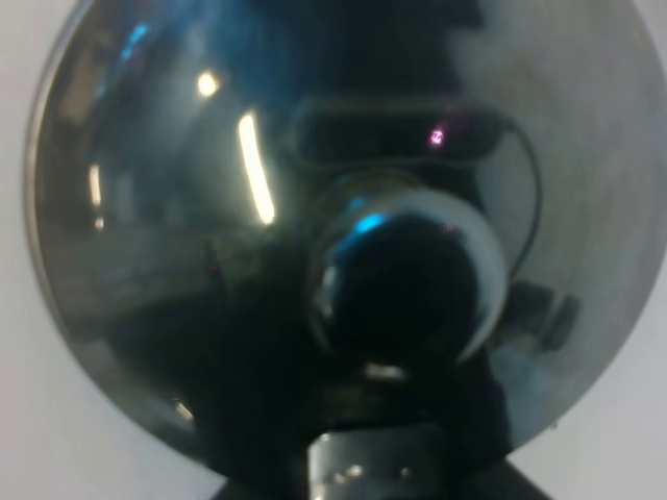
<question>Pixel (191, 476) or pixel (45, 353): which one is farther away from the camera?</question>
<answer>pixel (191, 476)</answer>
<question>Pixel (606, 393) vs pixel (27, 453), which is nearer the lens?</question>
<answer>pixel (27, 453)</answer>
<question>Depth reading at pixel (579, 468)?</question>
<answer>39.8 centimetres</answer>
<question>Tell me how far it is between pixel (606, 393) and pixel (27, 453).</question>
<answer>31.6 centimetres</answer>
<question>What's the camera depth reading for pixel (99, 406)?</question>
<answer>26.7 centimetres</answer>
